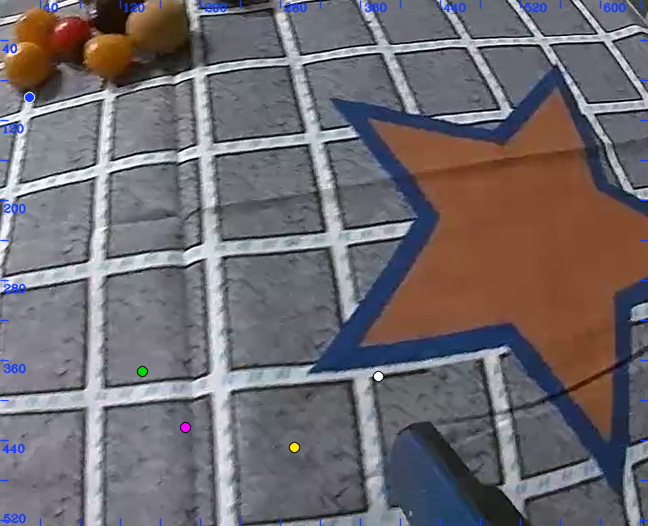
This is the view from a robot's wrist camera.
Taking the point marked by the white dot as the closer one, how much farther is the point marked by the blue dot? around 2.2 in
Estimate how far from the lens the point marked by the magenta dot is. around 5.6 in
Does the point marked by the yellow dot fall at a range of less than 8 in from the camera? yes
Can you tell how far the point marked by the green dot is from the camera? around 5.9 in
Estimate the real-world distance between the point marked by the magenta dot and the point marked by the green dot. around 0.9 in
